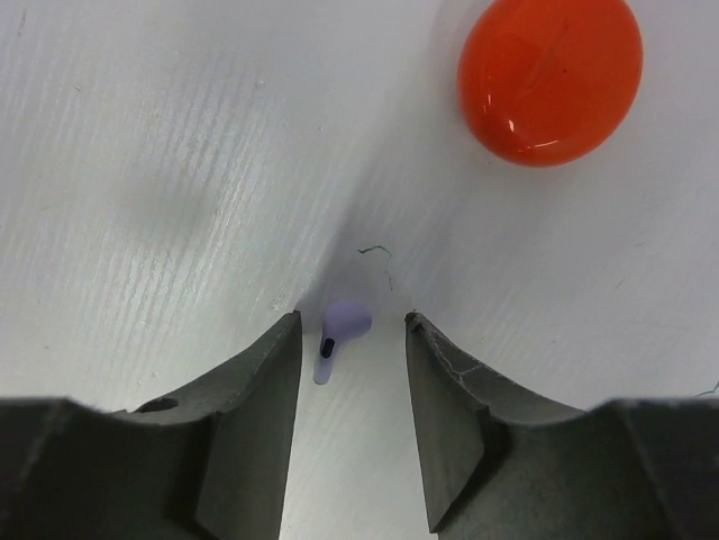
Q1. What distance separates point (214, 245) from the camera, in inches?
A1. 5.6 in

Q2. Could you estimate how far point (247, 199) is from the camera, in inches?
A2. 5.5 in

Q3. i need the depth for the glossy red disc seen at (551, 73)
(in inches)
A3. 4.5 in

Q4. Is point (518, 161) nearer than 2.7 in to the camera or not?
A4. No

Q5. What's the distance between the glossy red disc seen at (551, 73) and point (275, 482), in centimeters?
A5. 12.1 cm

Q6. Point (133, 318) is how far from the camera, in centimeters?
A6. 14.9 cm

